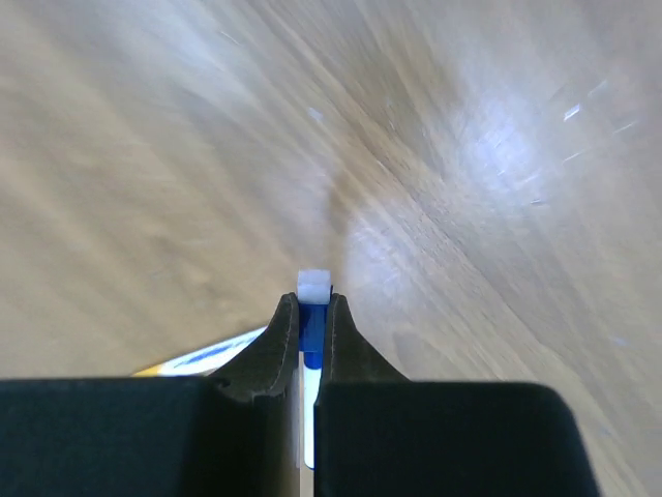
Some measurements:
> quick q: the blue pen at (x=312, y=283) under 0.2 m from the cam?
yes
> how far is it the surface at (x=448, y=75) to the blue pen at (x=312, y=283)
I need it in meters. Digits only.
0.102
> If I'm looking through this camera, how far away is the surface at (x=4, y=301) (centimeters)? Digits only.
25.4
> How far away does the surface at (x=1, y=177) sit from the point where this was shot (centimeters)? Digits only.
21.4
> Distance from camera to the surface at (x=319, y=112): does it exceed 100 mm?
yes
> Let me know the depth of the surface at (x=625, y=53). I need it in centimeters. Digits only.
15.3
